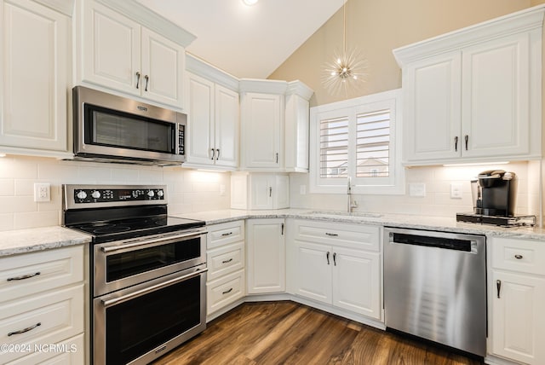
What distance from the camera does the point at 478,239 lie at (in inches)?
73.7

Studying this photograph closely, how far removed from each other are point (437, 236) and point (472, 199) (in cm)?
68

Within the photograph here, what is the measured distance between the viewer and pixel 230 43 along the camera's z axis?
3137 millimetres

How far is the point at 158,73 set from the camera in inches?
84.2

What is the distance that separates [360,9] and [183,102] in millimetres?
2314

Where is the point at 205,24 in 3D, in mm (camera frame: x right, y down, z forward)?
(-700, -1654, 2801)

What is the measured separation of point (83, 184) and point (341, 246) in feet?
7.22

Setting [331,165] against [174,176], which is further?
[331,165]

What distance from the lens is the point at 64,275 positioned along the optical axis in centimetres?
147

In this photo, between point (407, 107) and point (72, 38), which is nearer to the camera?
point (72, 38)

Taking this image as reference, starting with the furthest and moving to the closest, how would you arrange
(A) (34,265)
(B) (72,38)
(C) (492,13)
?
(C) (492,13) → (B) (72,38) → (A) (34,265)

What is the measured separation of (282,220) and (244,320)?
1008 millimetres

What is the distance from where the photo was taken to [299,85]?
10.2 feet

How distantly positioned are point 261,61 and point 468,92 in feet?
7.78

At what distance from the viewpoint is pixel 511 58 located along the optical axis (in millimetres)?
2027

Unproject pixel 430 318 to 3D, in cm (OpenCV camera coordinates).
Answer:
(120, 104, 204)

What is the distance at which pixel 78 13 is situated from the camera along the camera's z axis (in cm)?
172

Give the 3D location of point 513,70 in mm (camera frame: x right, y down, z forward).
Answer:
(1814, -844, 2018)

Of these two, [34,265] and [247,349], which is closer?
[34,265]

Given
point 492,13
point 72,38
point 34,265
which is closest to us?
point 34,265

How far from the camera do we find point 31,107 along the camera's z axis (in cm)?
158

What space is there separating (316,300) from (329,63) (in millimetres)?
2728

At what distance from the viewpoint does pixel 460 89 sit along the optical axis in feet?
7.23
